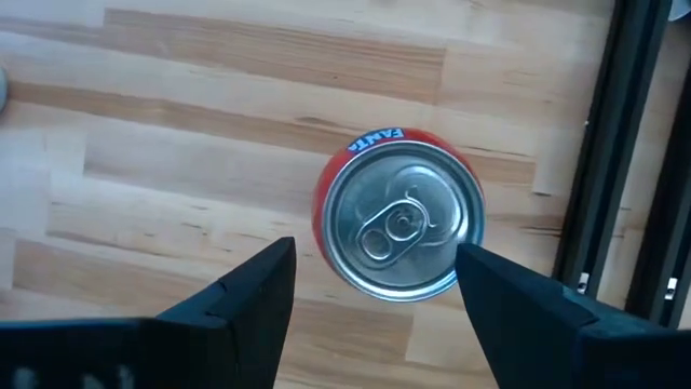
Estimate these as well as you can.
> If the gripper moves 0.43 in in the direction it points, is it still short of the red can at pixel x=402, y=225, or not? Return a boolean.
true
